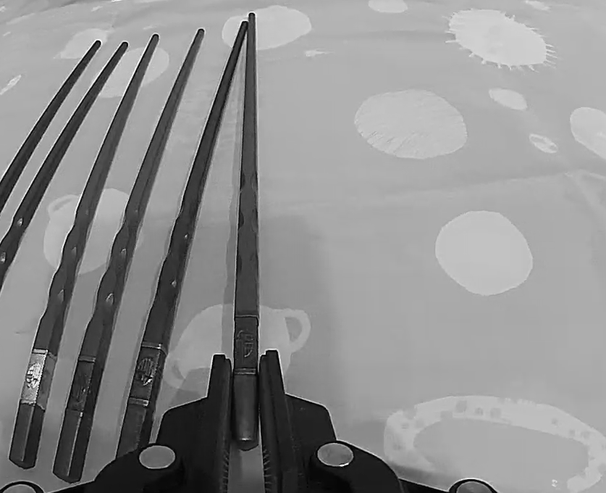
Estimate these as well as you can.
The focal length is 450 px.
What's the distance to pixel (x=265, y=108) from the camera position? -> Depth: 0.197 metres.
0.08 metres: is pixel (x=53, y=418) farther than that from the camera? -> yes
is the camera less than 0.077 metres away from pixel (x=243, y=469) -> no
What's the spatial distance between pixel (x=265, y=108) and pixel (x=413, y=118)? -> 0.066 metres or so.
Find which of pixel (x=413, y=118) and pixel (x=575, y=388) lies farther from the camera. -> Pixel (x=413, y=118) is further away.
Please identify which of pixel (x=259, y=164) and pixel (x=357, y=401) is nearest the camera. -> Going with pixel (x=357, y=401).
